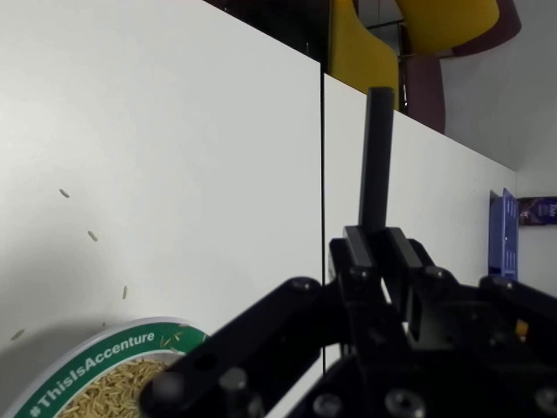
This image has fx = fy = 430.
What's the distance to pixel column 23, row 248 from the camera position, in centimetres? around 24.6 cm
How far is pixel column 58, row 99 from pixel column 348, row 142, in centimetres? around 34.5 cm
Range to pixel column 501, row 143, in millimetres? around 1604 mm
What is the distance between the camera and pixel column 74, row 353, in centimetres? around 22.0 cm
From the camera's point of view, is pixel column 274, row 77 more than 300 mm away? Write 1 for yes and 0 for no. 1
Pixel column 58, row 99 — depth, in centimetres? around 26.1 cm
